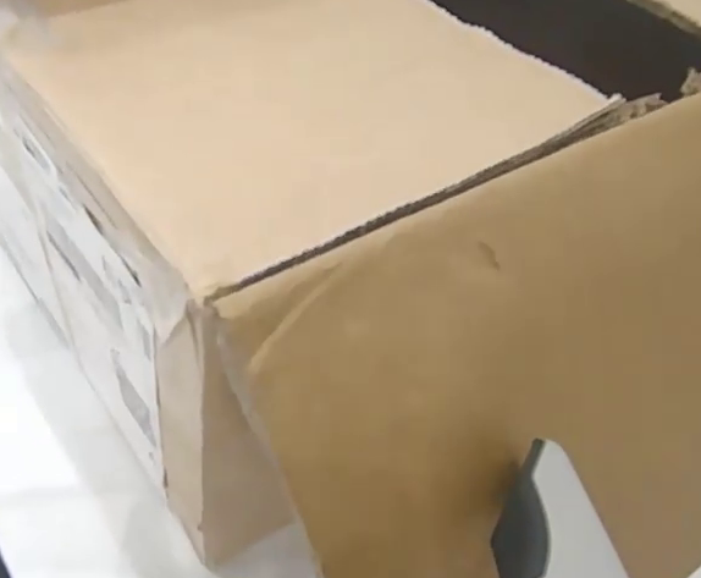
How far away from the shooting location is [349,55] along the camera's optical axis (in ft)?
0.511

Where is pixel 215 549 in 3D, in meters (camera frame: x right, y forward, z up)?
(-0.049, 0.206, -0.098)

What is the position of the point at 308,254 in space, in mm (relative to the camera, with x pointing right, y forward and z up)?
(-8, 110, 6)

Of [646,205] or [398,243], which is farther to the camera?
[646,205]

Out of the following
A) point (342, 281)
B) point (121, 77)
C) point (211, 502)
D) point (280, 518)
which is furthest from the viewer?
point (280, 518)

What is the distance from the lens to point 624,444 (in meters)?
0.153

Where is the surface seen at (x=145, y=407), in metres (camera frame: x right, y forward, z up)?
(-0.063, 0.173, -0.036)

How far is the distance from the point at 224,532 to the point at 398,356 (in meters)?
0.124

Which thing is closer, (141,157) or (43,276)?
(141,157)

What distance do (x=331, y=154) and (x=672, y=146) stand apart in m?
0.078

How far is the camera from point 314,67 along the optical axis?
0.495 ft

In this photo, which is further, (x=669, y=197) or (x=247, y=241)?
(x=669, y=197)

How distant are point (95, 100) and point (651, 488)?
17.0cm

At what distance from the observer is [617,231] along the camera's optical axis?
0.144 m

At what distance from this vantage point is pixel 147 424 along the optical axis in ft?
0.605

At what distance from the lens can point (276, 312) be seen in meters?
0.102

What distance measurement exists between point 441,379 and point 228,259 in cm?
4.7

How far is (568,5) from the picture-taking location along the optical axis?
0.246 m

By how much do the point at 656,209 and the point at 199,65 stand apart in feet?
0.360

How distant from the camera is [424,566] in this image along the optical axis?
0.120m

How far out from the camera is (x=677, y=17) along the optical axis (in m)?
0.209

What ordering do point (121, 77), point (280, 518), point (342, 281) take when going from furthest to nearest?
1. point (280, 518)
2. point (121, 77)
3. point (342, 281)

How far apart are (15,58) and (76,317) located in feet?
0.318
